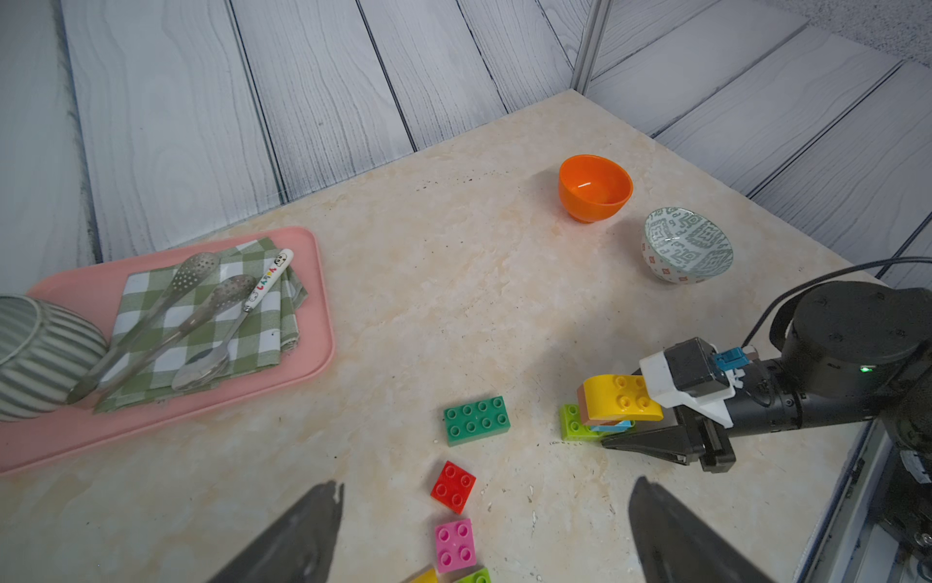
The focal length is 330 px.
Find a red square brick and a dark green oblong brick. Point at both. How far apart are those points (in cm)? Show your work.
Red square brick: at (453, 487), depth ≈ 29.5 cm
Dark green oblong brick: at (476, 419), depth ≈ 32.5 cm
Difference in the image plane ≈ 5.3 cm
Depth difference = 32.5 - 29.5 = 3.0 cm
Total distance = √(difference in the image plane² + depth difference²) = √(5.3² + 3.0²) = 6.1 cm
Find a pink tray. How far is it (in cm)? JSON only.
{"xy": [314, 328], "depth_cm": 37.1}
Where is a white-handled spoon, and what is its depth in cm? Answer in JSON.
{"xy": [267, 280], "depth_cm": 37.3}
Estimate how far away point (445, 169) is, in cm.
54.8
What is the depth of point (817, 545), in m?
0.316
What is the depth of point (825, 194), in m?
0.535
